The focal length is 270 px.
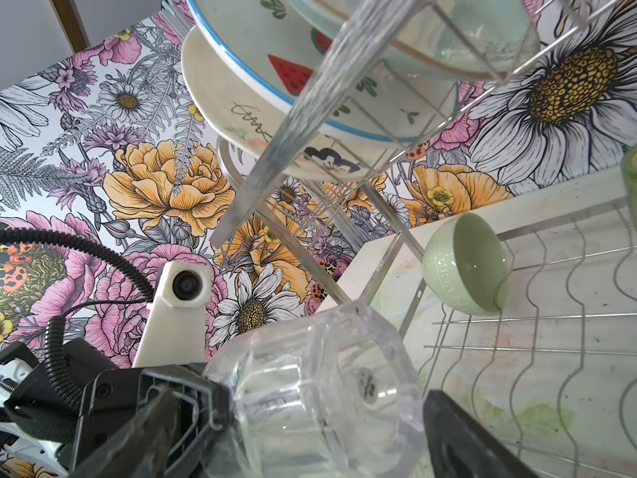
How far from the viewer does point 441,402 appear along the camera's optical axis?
0.086 m

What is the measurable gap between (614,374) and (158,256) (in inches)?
33.18

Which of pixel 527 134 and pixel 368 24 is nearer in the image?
pixel 368 24

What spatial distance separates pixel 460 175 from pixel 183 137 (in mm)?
756

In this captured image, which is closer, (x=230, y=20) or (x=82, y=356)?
(x=230, y=20)

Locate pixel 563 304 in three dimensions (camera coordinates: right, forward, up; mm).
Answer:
(286, 331, -73)

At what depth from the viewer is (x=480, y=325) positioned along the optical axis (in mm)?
387

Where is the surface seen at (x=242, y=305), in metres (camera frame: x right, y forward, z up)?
(-0.232, 0.782, -0.189)

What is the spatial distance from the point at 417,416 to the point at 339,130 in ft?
0.438

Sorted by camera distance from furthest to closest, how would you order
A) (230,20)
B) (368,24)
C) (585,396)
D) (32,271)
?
(32,271) > (585,396) > (230,20) > (368,24)

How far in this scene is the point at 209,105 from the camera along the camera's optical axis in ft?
0.638

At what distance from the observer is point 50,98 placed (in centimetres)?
65.7

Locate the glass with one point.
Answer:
(319,393)

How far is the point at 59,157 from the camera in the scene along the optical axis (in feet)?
2.110

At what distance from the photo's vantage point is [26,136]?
2.037 ft

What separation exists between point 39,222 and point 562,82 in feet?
3.490

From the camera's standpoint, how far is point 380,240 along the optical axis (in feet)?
2.854

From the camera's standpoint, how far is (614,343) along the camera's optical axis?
272 millimetres

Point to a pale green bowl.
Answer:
(464, 265)
